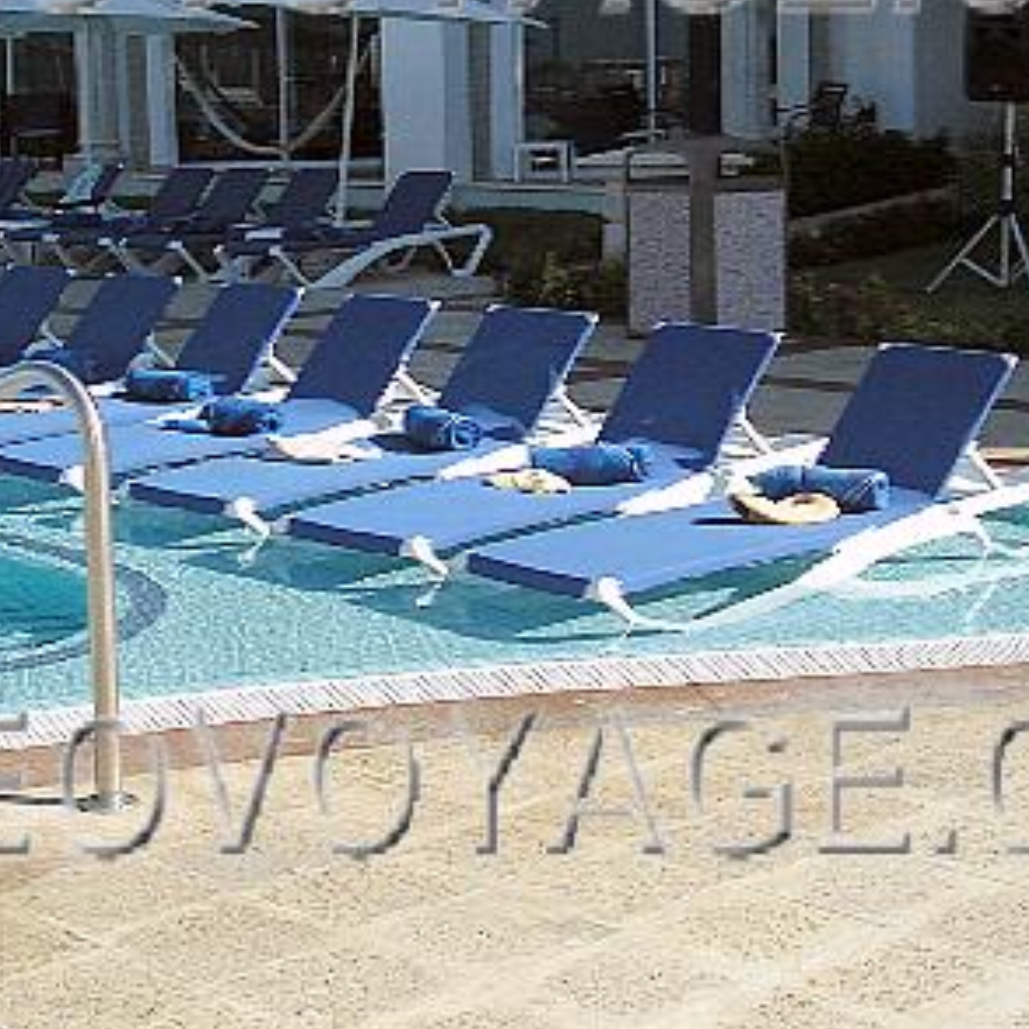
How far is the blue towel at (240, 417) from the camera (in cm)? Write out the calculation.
Edges: (198, 416), (282, 416)
Actual size: about 37.7 cm
Size in the image = 282 - 198 = 84 px
Focal length: about 2420 px
Depth = focal length * actual size / size in the image = 2420 * 37.7 / 84 = 1086.1 cm
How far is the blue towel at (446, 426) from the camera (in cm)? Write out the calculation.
Edges: (401, 429), (480, 429)
Actual size: about 33.6 cm
Size in the image = 480 - 401 = 79 px
Depth = focal length * actual size / size in the image = 2420 * 33.6 / 79 = 1029.3 cm
